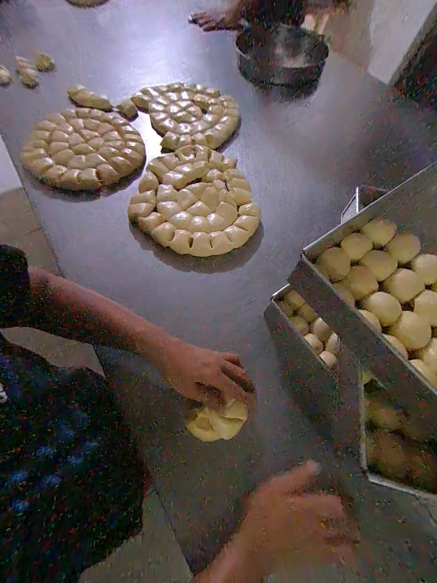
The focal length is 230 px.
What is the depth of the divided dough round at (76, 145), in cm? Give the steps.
Edge pixels: (21, 151), (145, 151)
Real size ≈ 29.9 cm
Apparent size = 145 - 21 = 124 px
Depth = focal length × real size / apparent size = 230 × 29.9 / 124 = 55.5 cm
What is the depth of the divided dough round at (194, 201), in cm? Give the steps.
Edge pixels: (127, 210), (260, 211)
Real size ≈ 29.3 cm
Apparent size = √((260 - 127)² + (211 - 210)²) = 133 px
Depth = focal length × real size / apparent size = 230 × 29.3 / 133 = 50.7 cm
